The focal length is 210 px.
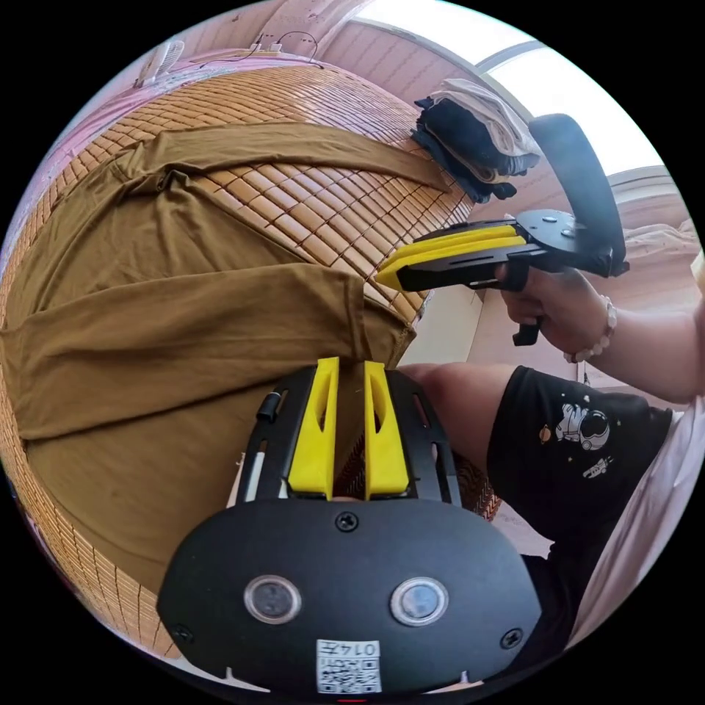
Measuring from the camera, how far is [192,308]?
16.2 cm

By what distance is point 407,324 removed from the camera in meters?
0.295

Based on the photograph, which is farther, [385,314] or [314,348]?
[385,314]

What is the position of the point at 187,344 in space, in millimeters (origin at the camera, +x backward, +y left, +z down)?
(-169, 169, -15)

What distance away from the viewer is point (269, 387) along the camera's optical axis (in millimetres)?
207

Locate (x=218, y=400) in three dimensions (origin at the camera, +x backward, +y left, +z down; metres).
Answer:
(-0.183, 0.139, 0.042)

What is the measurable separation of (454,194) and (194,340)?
67.4 cm

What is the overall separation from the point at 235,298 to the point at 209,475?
19.0 centimetres

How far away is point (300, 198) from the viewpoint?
0.783 feet

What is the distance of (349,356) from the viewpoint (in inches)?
9.48

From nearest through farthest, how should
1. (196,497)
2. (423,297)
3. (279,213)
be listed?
(196,497) < (279,213) < (423,297)

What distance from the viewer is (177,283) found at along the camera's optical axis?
0.159 m

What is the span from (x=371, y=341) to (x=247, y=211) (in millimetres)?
240

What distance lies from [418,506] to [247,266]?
25.5 centimetres

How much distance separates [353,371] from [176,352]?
0.197 m

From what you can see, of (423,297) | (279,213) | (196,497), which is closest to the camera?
(196,497)

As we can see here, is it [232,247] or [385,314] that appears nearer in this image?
[232,247]

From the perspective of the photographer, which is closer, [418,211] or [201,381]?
[201,381]

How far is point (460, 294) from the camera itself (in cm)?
147.1

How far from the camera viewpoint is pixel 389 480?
62 mm

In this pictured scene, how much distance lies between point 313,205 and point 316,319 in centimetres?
17.8

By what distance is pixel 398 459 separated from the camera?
69mm

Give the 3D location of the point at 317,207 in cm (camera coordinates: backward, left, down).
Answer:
(-24.9, 5.3, -22.0)
